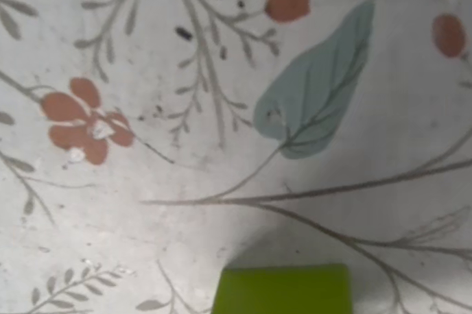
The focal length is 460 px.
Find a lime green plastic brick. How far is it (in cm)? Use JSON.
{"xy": [300, 299], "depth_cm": 10.3}
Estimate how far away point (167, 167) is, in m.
0.105
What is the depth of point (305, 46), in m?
0.091
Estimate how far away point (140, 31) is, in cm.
9.2
